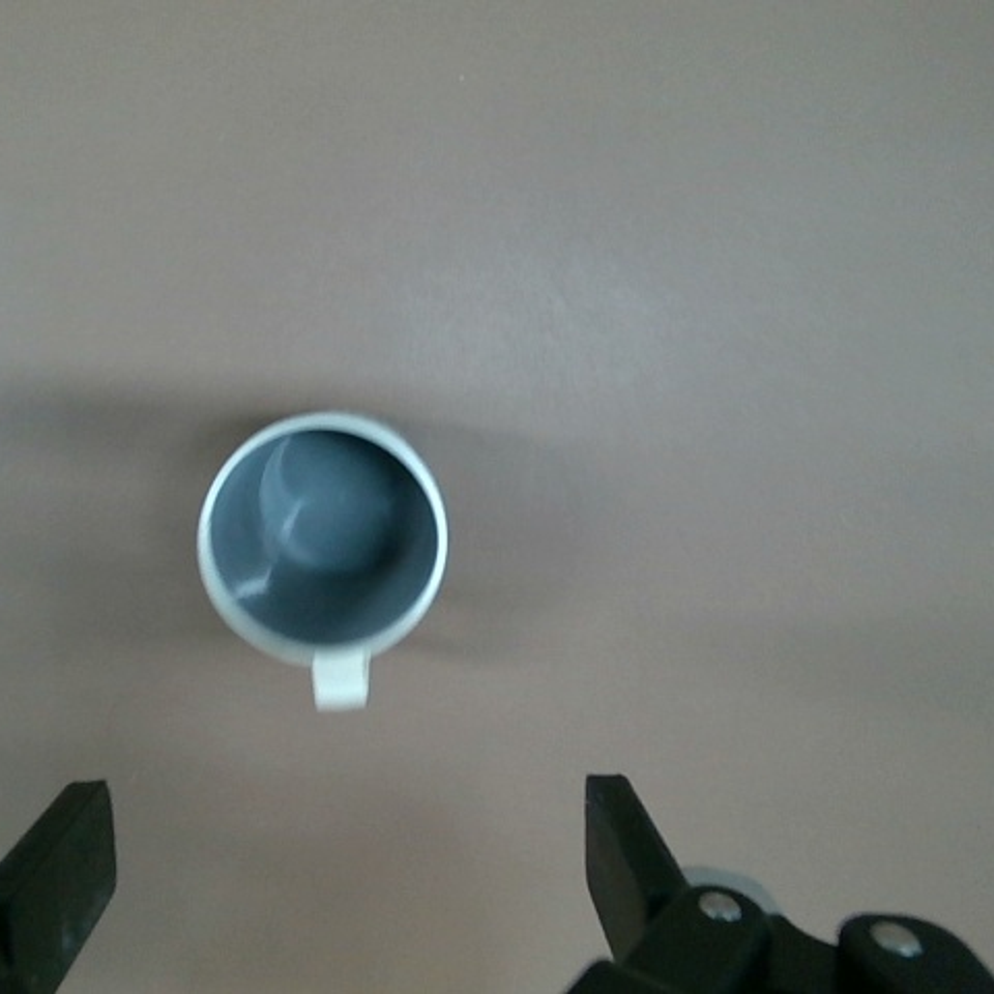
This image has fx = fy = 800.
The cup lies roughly twenty centimetres from the fingertips.
